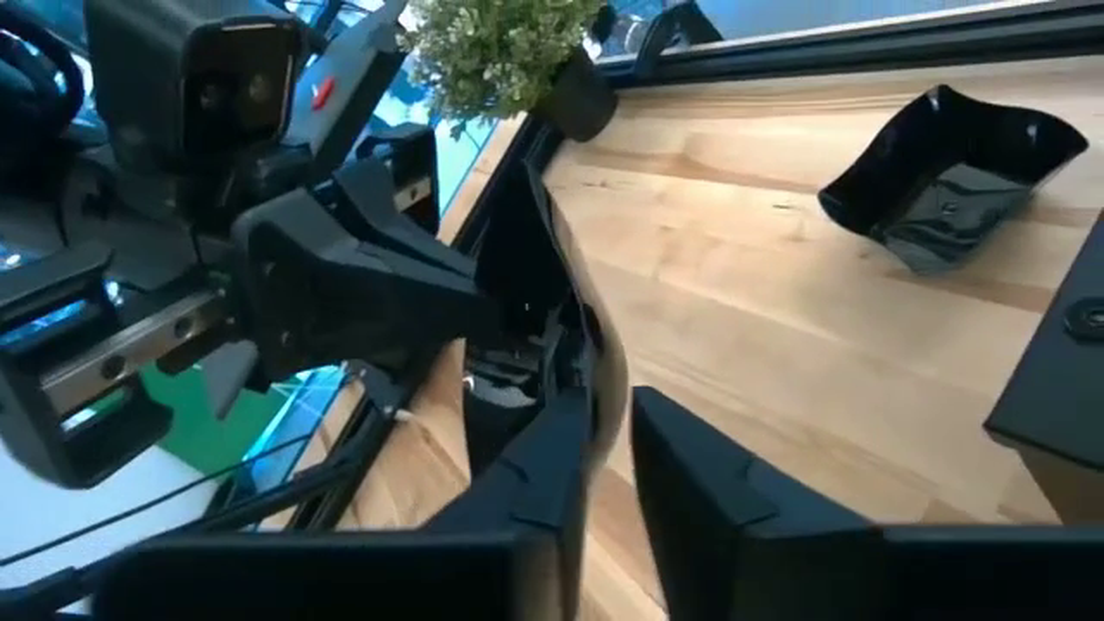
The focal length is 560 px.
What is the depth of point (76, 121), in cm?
19.3
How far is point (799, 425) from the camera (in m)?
0.302
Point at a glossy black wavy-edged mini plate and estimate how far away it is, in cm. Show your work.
Pixel: (956, 163)
Endpoints: (897, 112), (999, 223)
Apparent size = sqrt((999 - 897)^2 + (223 - 112)^2) = 151 px
Actual size ≈ 7.7 cm
Depth = focal length * actual size / apparent size = 560 * 7.7 / 151 = 28.6 cm
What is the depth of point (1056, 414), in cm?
10.9
